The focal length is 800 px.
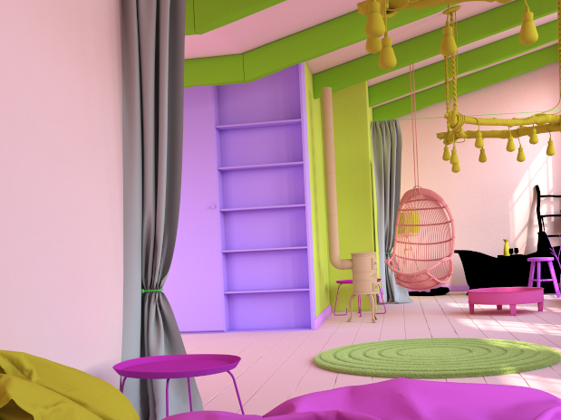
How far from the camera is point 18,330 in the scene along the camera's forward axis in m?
3.10

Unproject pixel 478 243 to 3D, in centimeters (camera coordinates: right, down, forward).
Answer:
(338, 59, 1400)

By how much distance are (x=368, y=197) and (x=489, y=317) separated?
2466mm

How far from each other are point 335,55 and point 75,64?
6108 millimetres

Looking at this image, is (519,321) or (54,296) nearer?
(54,296)

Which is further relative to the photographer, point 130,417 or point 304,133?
point 304,133

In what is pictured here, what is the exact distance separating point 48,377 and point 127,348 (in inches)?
70.1

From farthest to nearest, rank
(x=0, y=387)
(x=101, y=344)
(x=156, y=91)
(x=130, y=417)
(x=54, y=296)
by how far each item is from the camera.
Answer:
(x=156, y=91)
(x=101, y=344)
(x=54, y=296)
(x=130, y=417)
(x=0, y=387)

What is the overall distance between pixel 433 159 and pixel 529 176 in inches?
63.4

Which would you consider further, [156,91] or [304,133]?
[304,133]

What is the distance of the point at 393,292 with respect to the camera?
39.6 ft

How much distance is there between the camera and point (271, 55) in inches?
325

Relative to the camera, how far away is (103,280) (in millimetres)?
4057

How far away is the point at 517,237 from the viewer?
13.9m

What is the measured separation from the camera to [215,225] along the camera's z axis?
9077 millimetres

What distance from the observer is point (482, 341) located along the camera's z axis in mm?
6947

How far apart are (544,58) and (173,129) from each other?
34.9 ft

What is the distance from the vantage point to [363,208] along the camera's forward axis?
11.1 m

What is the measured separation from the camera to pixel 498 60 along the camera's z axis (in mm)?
11937

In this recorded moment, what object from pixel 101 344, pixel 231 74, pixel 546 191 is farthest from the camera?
pixel 546 191

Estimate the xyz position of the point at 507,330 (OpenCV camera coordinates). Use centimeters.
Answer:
(226, 121, 809)

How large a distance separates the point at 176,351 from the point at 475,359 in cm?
257

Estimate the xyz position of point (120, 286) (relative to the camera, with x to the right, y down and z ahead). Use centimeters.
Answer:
(-87, 41, 430)
